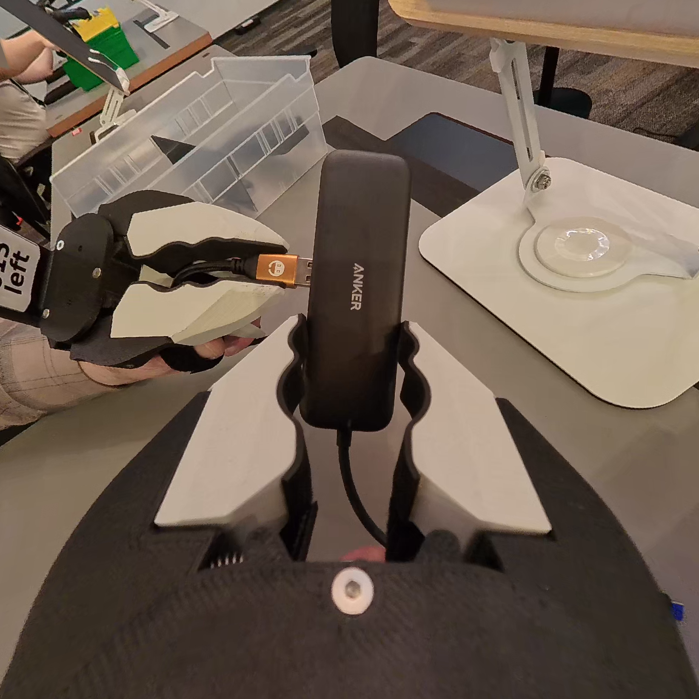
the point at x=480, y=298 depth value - 271 millimeters
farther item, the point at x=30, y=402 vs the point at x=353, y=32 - the point at x=353, y=32
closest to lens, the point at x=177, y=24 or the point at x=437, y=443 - the point at x=437, y=443
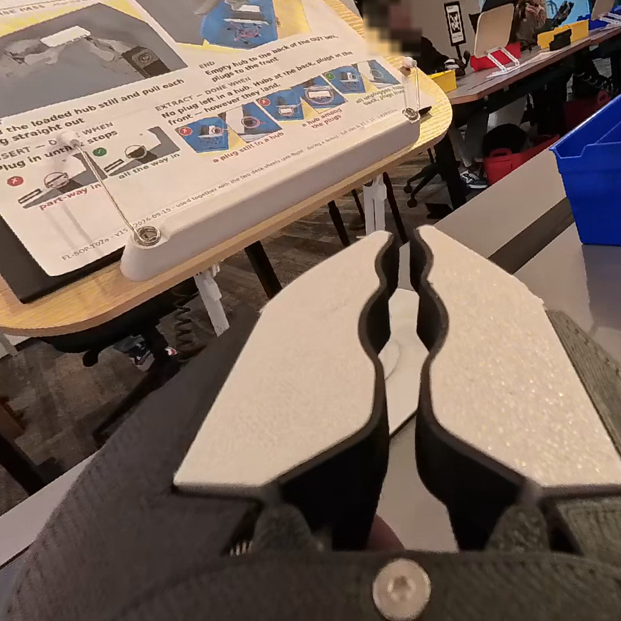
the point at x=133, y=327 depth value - 1685 millimeters
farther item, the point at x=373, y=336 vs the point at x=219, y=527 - the point at x=373, y=336
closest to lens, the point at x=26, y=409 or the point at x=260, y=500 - the point at x=260, y=500
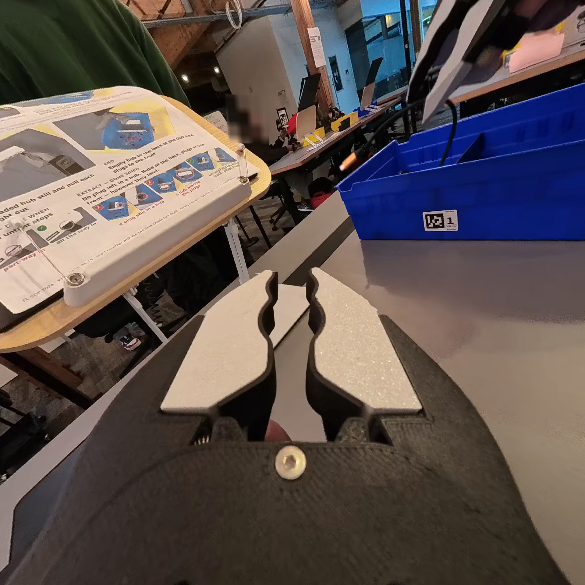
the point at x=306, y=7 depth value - 3366 millimeters
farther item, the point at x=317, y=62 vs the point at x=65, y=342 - the point at x=317, y=62
